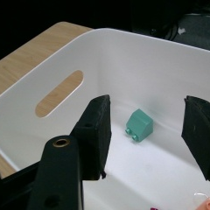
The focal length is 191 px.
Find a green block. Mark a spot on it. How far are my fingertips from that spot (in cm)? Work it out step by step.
Where the fingertips would meet: at (146, 115), depth ~ 11.2 cm
Green block: at (139, 125), depth ~ 28.4 cm
Forward = object depth - fingertip depth = 28.4 - 11.2 = 17.2 cm
Right of the fingertips ~ 0.3 cm
Down from the fingertips ~ 2.4 cm
Distance = sqrt(forward**2 + right**2 + down**2) = sqrt(17.2**2 + 0.3**2 + 2.4**2) = 17.4 cm
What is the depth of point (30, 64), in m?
0.481
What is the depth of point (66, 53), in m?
0.235
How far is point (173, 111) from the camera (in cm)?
28.4
